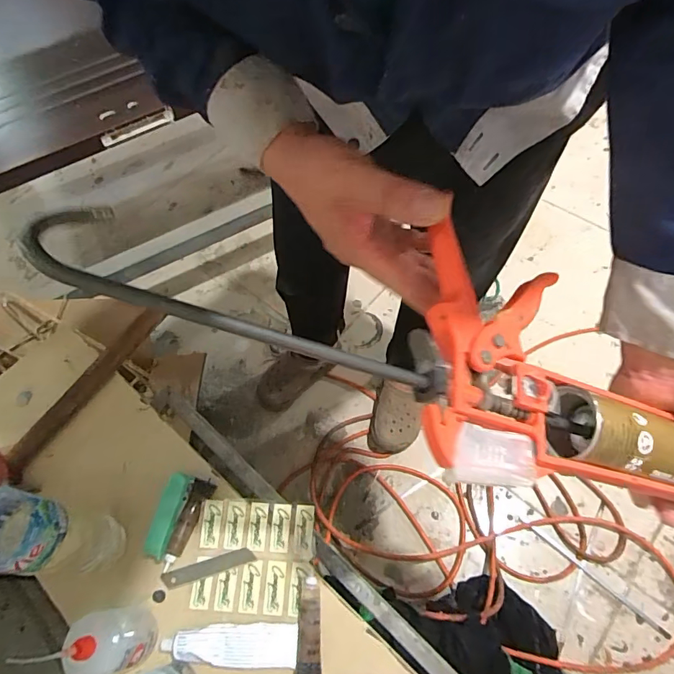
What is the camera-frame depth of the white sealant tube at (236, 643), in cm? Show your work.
Opposite edges: (160, 645), (297, 645)
Physical size parallel to the image plane ~ 13.6 cm
Apparent size = 297 - 160 = 137 px
Focal length ~ 450 px
Distance = focal length * physical size / apparent size = 450 * 13.6 / 137 = 44.7 cm
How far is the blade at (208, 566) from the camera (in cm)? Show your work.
Opposite edges: (162, 583), (253, 552)
Physical size parallel to the image plane ~ 10.5 cm
Apparent size = sqrt((253 - 162)**2 + (583 - 552)**2) = 96 px
Distance = focal length * physical size / apparent size = 450 * 10.5 / 96 = 49.2 cm
